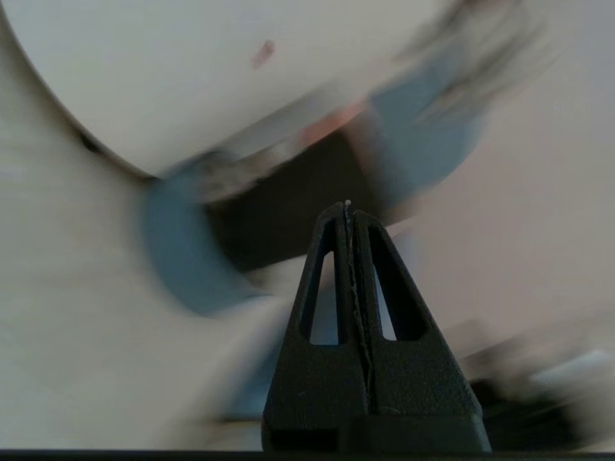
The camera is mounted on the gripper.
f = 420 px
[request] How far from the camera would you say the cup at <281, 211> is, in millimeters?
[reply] 273 millimeters
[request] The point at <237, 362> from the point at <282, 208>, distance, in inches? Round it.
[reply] 5 inches
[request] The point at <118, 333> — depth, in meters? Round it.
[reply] 0.24 meters
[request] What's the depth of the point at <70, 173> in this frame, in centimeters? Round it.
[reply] 26 centimeters
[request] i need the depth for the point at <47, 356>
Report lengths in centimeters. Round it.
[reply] 20 centimeters
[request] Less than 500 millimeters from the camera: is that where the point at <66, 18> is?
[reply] Yep
